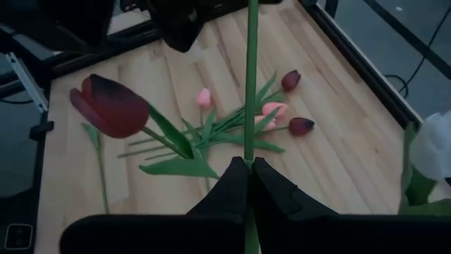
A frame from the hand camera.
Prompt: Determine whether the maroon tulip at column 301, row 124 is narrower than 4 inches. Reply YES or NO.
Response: YES

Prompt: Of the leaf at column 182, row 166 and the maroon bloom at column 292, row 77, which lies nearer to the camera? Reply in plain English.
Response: The leaf at column 182, row 166 and the maroon bloom at column 292, row 77 differ in depth, and the closer of them is the leaf.

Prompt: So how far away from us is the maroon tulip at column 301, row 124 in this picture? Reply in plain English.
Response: The camera sees the maroon tulip at column 301, row 124 at a depth of 16.6 inches.

